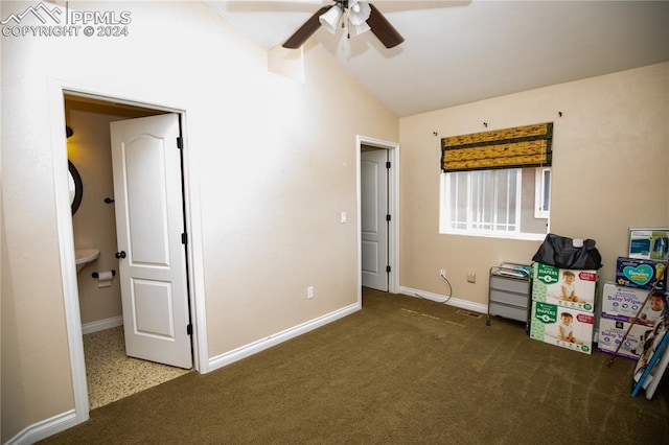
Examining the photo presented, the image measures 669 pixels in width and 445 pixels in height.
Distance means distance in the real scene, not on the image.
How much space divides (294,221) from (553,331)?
2.71 metres

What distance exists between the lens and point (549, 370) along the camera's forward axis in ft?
8.39

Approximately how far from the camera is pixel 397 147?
4406mm

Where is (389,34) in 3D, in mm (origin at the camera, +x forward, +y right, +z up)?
(2096, 366, 1251)

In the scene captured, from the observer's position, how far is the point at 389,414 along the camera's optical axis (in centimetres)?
208

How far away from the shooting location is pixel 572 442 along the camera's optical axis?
1810 mm

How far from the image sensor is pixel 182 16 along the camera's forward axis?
2377 millimetres

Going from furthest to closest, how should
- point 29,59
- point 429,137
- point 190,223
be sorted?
point 429,137, point 190,223, point 29,59

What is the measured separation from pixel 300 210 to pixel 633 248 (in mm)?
3055

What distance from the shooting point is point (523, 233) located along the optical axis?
355cm

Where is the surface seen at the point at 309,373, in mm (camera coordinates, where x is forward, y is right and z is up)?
(2578, -202, -1239)

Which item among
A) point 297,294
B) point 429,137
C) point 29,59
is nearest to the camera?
point 29,59

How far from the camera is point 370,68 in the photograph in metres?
3.43

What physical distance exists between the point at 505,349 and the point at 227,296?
8.49ft

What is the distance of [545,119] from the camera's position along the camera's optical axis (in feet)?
10.6

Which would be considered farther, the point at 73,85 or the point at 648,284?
the point at 648,284

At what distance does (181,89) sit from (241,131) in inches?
21.8

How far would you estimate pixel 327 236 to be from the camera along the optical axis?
3.56 m

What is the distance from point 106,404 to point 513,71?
4437 millimetres

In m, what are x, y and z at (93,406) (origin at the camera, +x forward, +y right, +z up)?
(2.19, -1.68, -1.29)

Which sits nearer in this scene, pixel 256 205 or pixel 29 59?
pixel 29 59

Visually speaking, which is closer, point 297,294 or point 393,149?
point 297,294

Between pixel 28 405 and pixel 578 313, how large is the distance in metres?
4.14
